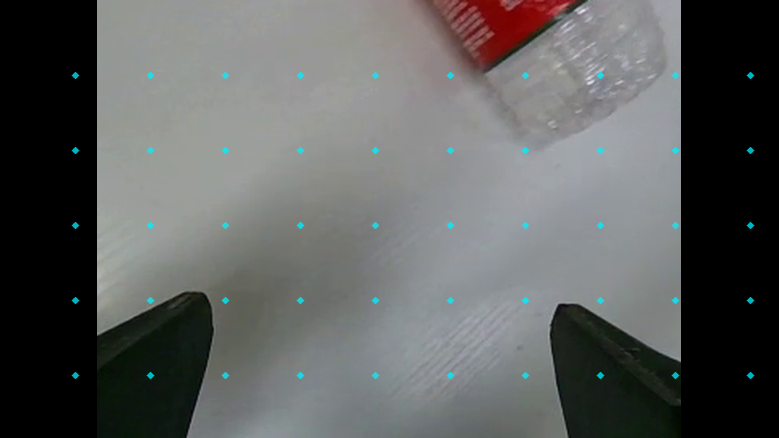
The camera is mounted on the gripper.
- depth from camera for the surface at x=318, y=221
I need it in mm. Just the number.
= 230
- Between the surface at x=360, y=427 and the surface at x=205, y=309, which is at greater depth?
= surface at x=360, y=427
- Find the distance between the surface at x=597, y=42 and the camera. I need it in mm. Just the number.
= 219
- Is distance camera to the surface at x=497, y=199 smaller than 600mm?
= Yes.
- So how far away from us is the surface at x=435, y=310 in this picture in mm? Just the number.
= 241
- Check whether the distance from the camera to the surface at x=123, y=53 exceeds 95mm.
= Yes.
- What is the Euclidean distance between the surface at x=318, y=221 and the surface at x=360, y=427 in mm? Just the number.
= 76
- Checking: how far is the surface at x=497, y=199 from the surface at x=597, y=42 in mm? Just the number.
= 71
